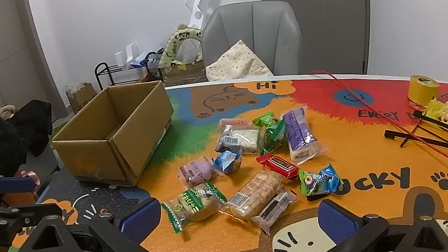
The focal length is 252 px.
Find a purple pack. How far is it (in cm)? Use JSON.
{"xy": [196, 171], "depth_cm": 37.4}
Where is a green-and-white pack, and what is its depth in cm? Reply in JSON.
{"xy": [194, 201], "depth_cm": 32.5}
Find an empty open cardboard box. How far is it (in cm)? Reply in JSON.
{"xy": [116, 137], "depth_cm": 34.2}
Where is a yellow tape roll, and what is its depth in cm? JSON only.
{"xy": [423, 89], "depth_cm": 45.0}
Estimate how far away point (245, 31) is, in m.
1.125
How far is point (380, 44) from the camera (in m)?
1.557
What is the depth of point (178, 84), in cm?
191.6
